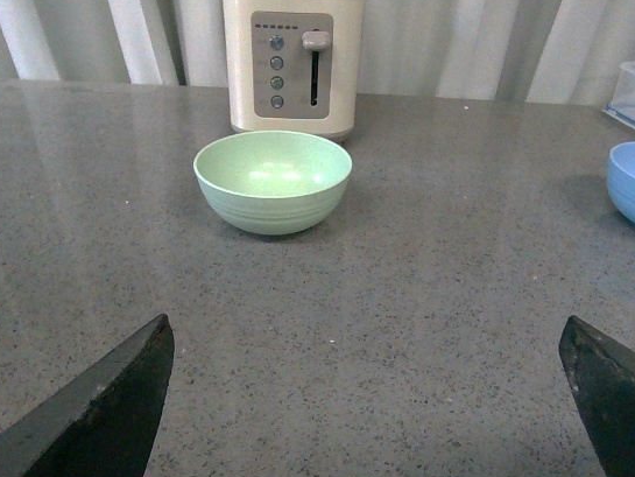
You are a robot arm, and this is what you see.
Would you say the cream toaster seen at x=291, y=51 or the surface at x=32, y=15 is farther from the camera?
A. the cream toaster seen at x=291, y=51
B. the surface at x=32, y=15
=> B.
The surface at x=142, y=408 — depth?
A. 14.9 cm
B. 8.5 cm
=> B.
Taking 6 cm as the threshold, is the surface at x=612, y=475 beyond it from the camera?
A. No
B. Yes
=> B.
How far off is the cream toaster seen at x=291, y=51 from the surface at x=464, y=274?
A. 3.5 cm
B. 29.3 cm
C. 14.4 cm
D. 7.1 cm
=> B.
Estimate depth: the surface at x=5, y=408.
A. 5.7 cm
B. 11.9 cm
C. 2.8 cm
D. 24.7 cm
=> D.
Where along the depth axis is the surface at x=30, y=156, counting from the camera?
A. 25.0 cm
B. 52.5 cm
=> B.
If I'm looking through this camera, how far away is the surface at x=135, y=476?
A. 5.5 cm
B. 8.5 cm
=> B.
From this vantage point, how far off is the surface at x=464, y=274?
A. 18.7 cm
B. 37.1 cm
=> B.
